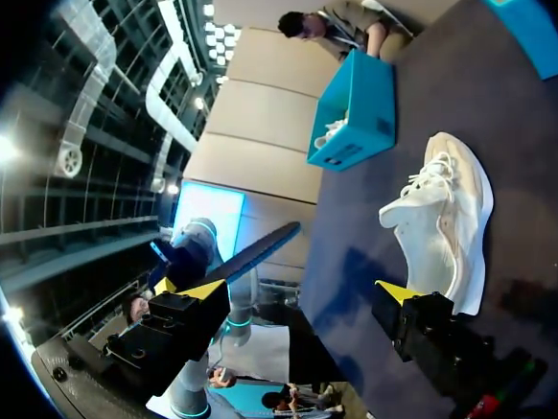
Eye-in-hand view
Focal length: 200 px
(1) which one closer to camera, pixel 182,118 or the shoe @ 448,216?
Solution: shoe @ 448,216
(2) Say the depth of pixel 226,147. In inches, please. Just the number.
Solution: 84.5
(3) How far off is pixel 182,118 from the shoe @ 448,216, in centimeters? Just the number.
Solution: 744.3
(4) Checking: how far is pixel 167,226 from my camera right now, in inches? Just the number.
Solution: 253.3
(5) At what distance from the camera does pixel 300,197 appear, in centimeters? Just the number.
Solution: 212.3
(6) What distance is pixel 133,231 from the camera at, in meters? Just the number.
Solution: 5.517
